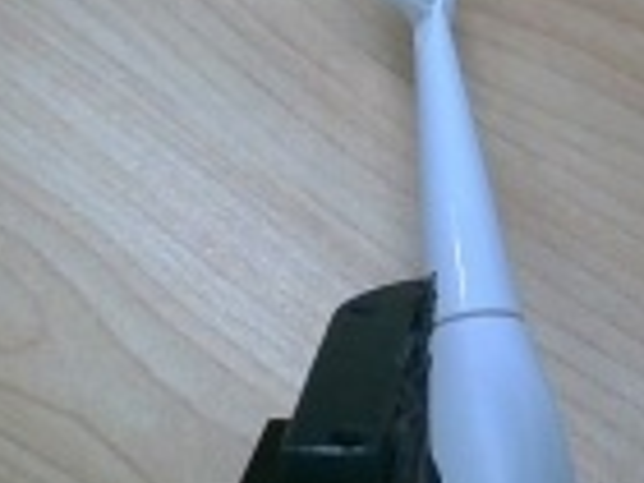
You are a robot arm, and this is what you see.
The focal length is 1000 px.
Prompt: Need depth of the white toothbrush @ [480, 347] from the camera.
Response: The depth is 15.3 centimetres.

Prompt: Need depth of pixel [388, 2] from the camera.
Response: The depth is 19.1 centimetres.

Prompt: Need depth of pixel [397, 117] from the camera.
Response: The depth is 18.3 centimetres.

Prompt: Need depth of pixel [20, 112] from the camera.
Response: The depth is 19.0 centimetres.

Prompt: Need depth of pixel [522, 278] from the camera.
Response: The depth is 16.8 centimetres.

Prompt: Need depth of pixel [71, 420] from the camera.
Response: The depth is 16.5 centimetres.

